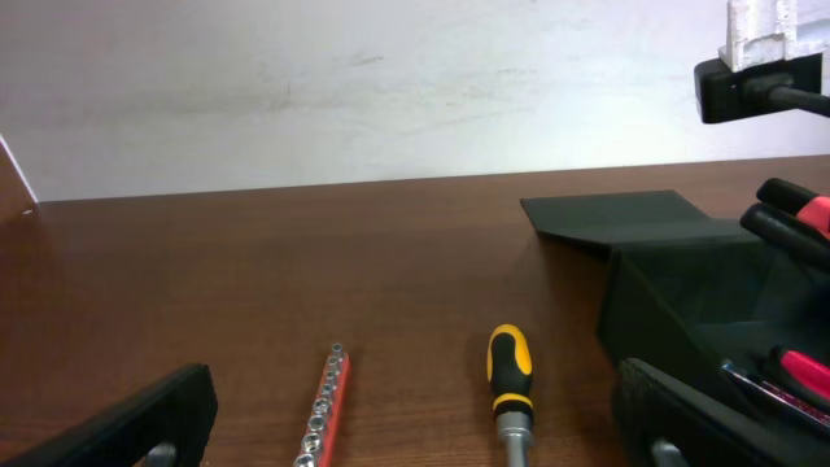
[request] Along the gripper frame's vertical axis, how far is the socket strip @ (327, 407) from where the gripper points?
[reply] down: 14.4 cm
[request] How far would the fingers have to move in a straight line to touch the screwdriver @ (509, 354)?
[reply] about 20.9 cm
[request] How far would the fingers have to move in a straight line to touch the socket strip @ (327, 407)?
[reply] about 19.6 cm
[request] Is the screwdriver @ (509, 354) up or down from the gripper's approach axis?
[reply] down
